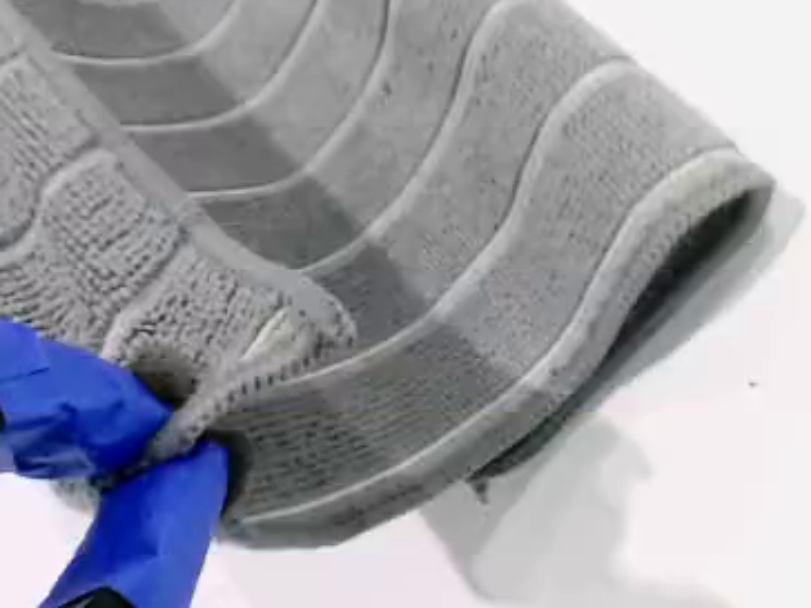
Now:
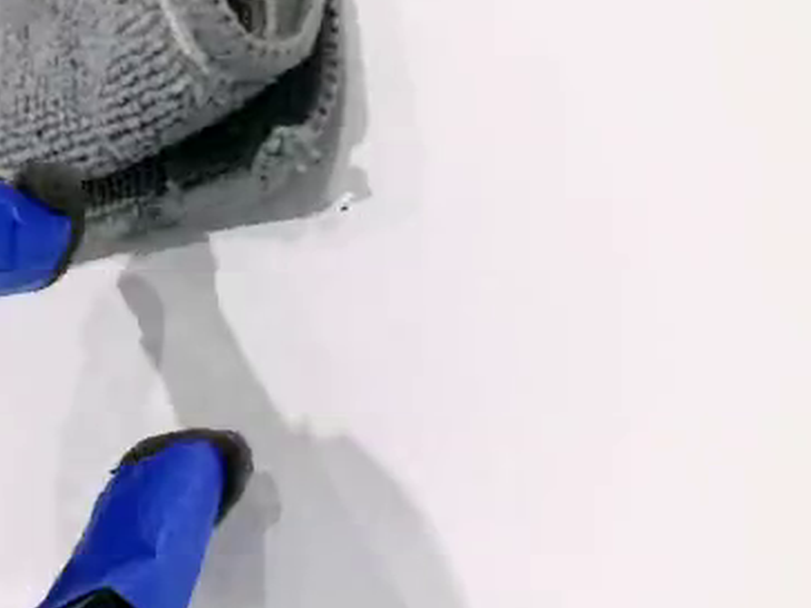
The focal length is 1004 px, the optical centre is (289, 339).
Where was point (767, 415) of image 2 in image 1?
out of view
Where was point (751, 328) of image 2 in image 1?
out of view
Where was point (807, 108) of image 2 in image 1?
out of view
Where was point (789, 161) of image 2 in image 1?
out of view
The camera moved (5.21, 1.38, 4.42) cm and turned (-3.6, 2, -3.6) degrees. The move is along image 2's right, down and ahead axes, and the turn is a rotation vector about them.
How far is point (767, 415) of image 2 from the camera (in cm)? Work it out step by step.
Match in image 1: out of view, so can't triangulate
Depth by eye ≈ 10.9 cm
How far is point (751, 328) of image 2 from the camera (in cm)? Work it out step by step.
Match in image 1: out of view, so can't triangulate
Depth by eye ≈ 10.9 cm
